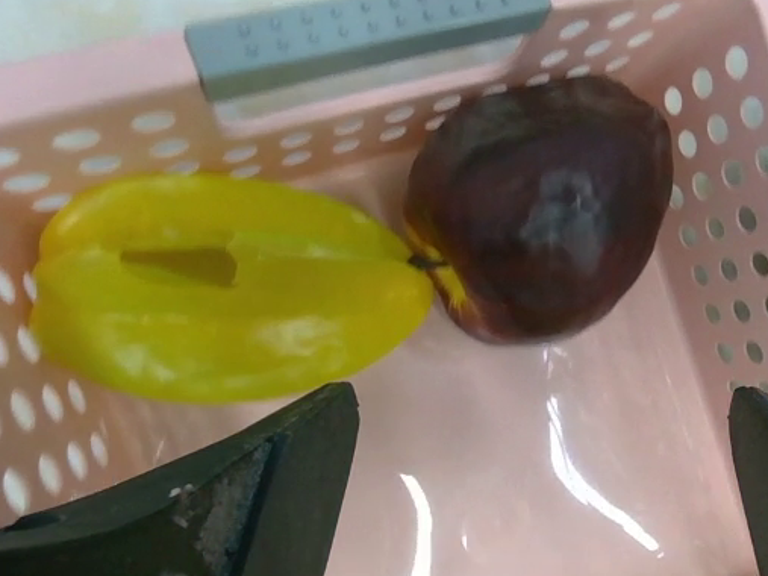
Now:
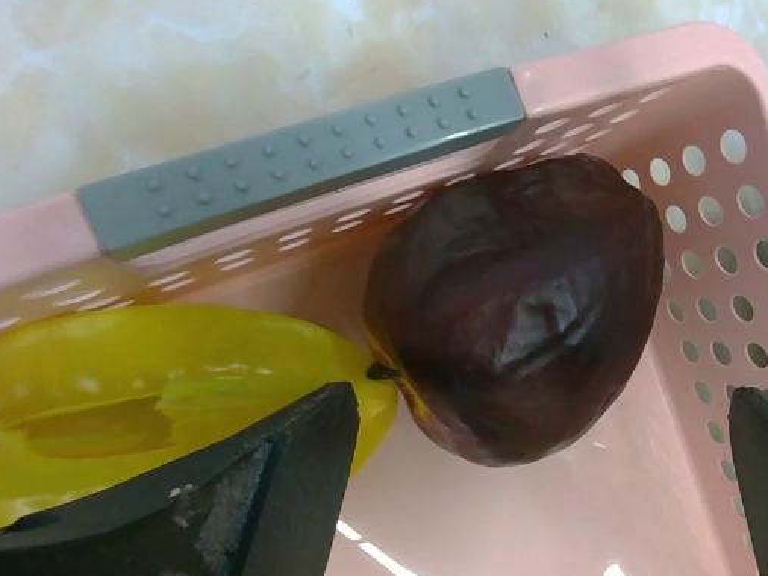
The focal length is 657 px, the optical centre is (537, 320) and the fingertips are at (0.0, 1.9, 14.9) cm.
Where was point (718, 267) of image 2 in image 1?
[724, 182]
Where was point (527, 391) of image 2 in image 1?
[547, 271]
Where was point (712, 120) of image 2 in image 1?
[717, 39]
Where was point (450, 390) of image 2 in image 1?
[477, 266]
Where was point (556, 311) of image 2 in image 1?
[574, 192]
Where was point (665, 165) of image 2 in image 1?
[678, 93]
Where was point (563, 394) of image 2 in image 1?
[579, 275]
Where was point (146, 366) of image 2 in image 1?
[217, 226]
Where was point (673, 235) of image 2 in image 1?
[684, 160]
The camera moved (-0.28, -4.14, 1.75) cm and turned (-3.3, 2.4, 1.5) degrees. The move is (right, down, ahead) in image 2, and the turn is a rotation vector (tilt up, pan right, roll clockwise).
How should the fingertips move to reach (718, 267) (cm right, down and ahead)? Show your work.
Match in image 1: (724, 182)
Lens distortion: small
With the camera's turn undone = (724, 182) rotated by (3.3, -2.4, -1.5) degrees = (693, 139)
Disparity in y = 139 − 267 = -128 px
Pixels from centre = 139 − 320 = -181 px
Depth = (focal length × move down − pixels from centre × move ahead) ÷ disparity = (657 × (-4.14) − (-181) × 1.75) ÷ (-128) = (-2719.98 − (-316.75)) ÷ (-128) = -2403.23 ÷ (-128) = 18.8 cm
Right of the camera = (x − centre x) × depth ÷ focal length = (718 − 537) × 18.8 ÷ 657 = 5.2 cm
Down from the camera = (y − centre y) × depth ÷ focal length = (267 − 320) × 18.8 ÷ 657 = -1.5 cm
Offset = (right, down, depth) − fingertips = (5.2, -1.5, 18.8) − (0.0, 1.9, 14.9) = (5.2, -3.4, 3.9) cm
Between the fingers? no
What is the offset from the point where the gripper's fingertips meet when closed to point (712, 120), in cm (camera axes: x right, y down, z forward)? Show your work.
Match in image 1: (717, 39)
Lens distortion: small
With the camera's turn undone = (717, 39) rotated by (3.3, -2.4, -1.5) degrees = (684, -8)
Disparity in y = -8 − 120 = -128 px
Pixels from centre = -8 − 320 = -328 px
Depth = (focal length × move down − pixels from centre × move ahead) ÷ disparity = (657 × (-4.14) − (-328) × 1.75) ÷ (-128) = (-2719.98 − (-574)) ÷ (-128) = -2145.98 ÷ (-128) = 16.8 cm
Right of the camera = (x − centre x) × depth ÷ focal length = (712 − 537) × 16.8 ÷ 657 = 4.5 cm
Down from the camera = (y − centre y) × depth ÷ focal length = (120 − 320) × 16.8 ÷ 657 = -5.1 cm
Offset = (right, down, depth) − fingertips = (4.5, -5.1, 16.8) − (0.0, 1.9, 14.9) = (4.5, -7.0, 1.9) cm
Between the fingers? no
